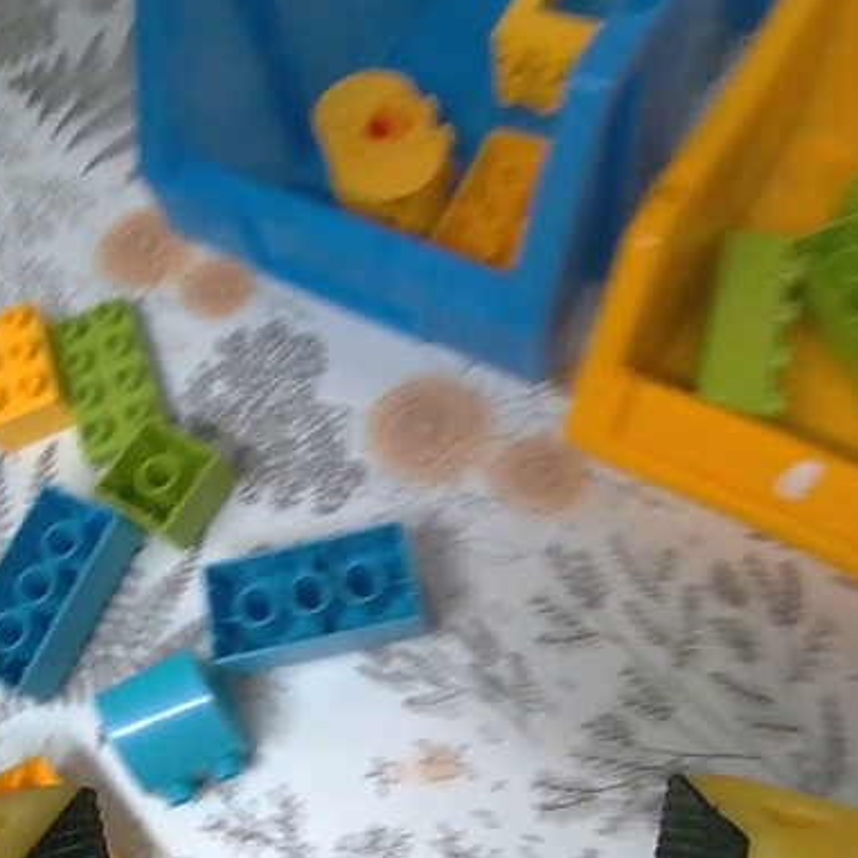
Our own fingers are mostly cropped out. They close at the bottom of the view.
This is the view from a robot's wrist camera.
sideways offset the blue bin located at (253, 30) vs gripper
40 mm to the left.
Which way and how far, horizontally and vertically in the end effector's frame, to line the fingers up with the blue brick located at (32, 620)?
106 mm to the left and 83 mm down.
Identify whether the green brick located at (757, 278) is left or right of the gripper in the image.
Right.
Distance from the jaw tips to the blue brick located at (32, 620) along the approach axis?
163 mm.
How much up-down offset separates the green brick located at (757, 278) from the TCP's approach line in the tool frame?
16 mm up.
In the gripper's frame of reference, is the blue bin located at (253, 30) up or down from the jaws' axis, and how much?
87 mm up.
